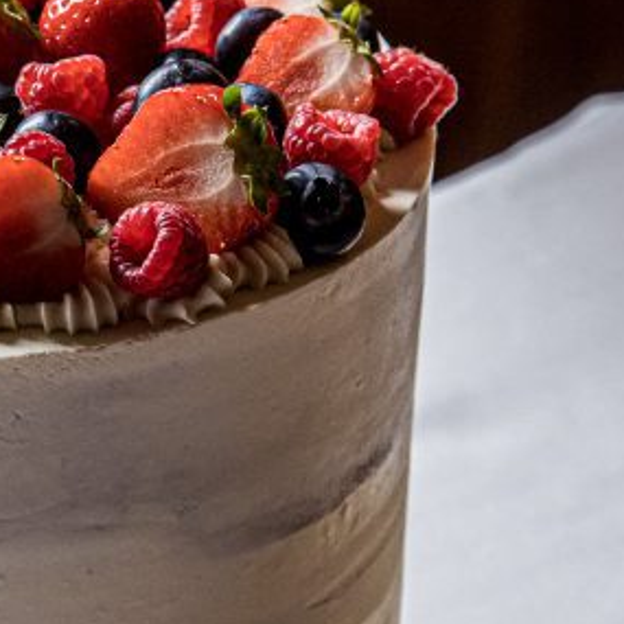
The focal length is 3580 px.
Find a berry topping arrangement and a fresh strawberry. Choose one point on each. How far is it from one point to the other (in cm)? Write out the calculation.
Berry topping arrangement: at (7, 104), depth ≈ 77.4 cm
Fresh strawberry: at (191, 165), depth ≈ 74.4 cm
Offset across the image ≈ 4.1 cm
Depth offset = 77.4 - 74.4 = 3.0 cm
Straight-line distance = √(offset across the image² + depth offset²) = √(4.1² + 3.0²) = 5.1 cm
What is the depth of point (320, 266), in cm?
74.3
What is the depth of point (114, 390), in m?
0.720
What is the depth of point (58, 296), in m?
0.728
